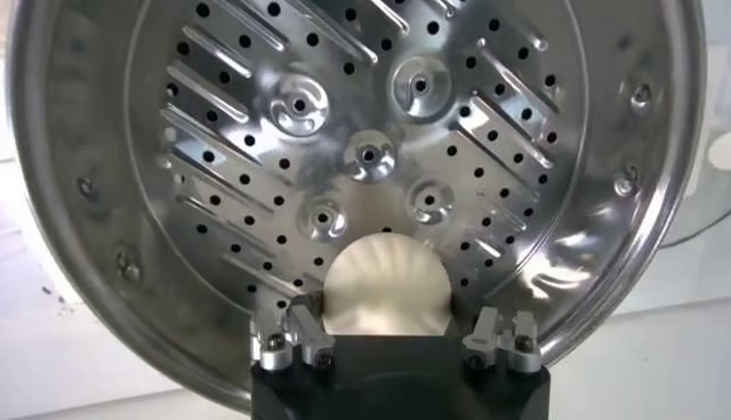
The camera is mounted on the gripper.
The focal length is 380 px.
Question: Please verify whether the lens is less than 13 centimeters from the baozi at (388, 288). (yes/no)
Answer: no

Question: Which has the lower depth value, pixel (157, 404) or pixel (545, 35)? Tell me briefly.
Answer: Pixel (545, 35).

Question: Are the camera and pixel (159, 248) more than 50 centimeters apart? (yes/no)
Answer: no

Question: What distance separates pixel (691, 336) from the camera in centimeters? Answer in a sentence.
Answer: That's 47.1 centimeters.

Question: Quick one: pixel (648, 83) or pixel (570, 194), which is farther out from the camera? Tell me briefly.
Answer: pixel (570, 194)

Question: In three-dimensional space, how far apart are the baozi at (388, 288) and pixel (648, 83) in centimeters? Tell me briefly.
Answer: Best guess: 17.2 centimeters.

